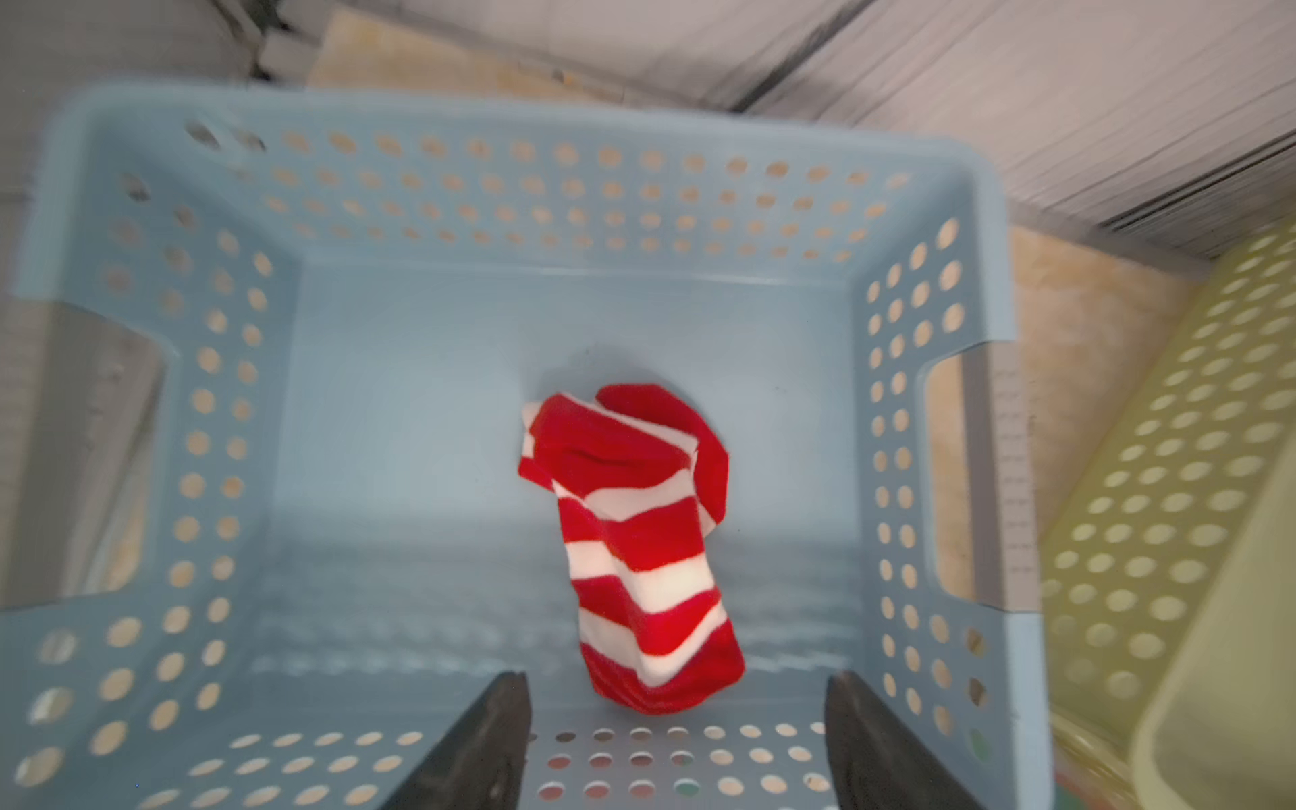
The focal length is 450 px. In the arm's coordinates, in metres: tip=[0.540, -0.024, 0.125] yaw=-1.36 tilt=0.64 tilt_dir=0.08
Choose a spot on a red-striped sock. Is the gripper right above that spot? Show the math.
Red-striped sock: pixel (632, 534)
Going straight down, the gripper lands at: (648, 620)
Gap right in the picture: about -0.006 m
Gap up in the picture: about 0.026 m
Picture right, in the arm's axes = (cos(yaw), sin(yaw)) = (cos(-1.36), sin(-1.36)) = (0.209, -0.978)
Picture up, in the arm's axes = (-sin(yaw), cos(yaw)) = (0.978, 0.209)
Move = gap right * picture right + gap up * picture up = -0.006 * (0.209, -0.978) + 0.026 * (0.978, 0.209) = (0.024, 0.011) m
New position = tip + move = (0.540, -0.024) + (0.024, 0.011) = (0.564, -0.013) m
Length of the move = sqrt(0.024^2 + 0.011^2) = 0.026 m
Lined up (within 0.02 m)? 0.026 >= 0.02, so no
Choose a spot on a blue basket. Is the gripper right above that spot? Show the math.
Blue basket: pixel (561, 204)
Going straight down, the gripper lands at: (648, 620)
Gap right in the picture: about -0.034 m
Gap up in the picture: about 0.145 m
Picture right, in the arm's axes = (cos(yaw), sin(yaw)) = (cos(-1.36), sin(-1.36)) = (0.209, -0.978)
Picture up, in the arm's axes = (-sin(yaw), cos(yaw)) = (0.978, 0.209)
Move = gap right * picture right + gap up * picture up = -0.034 * (0.209, -0.978) + 0.145 * (0.978, 0.209) = (0.135, 0.064) m
New position = tip + move = (0.540, -0.024) + (0.135, 0.064) = (0.675, 0.040) m
Length of the move = sqrt(0.135^2 + 0.064^2) = 0.149 m
Lined up (within 0.02 m)? 0.149 >= 0.02, so no
